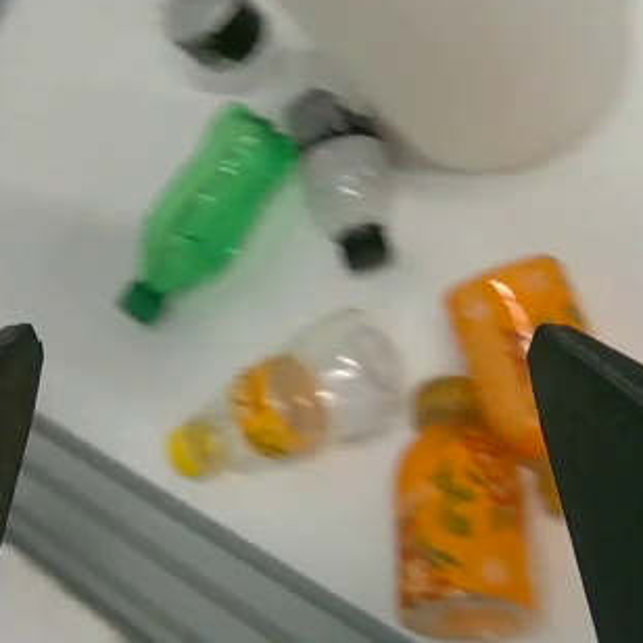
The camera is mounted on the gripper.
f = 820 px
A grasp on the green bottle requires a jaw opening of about 6 cm.
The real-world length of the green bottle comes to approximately 16 cm.
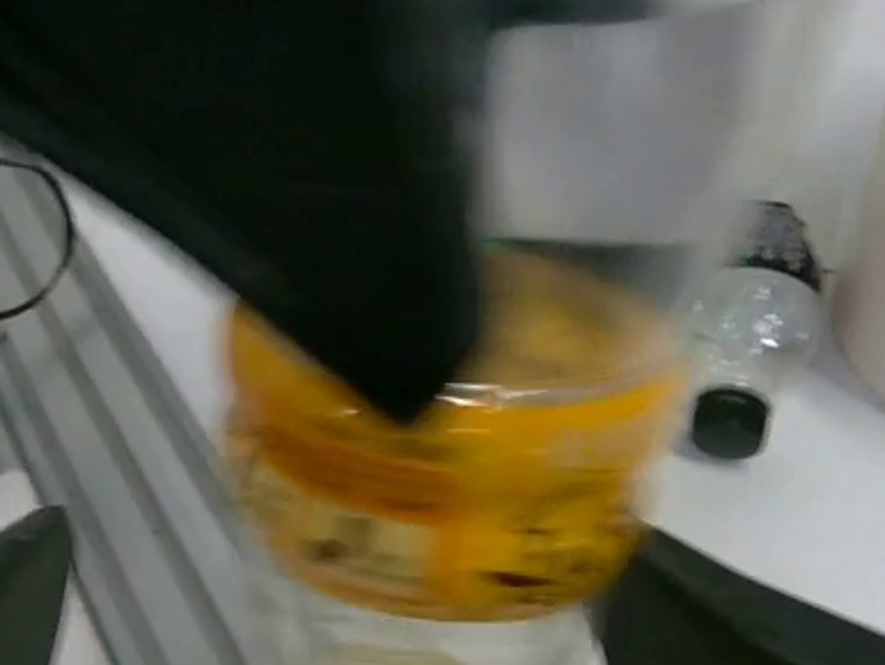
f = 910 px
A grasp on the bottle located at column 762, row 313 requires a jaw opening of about 5 cm.
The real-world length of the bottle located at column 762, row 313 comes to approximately 10 cm.
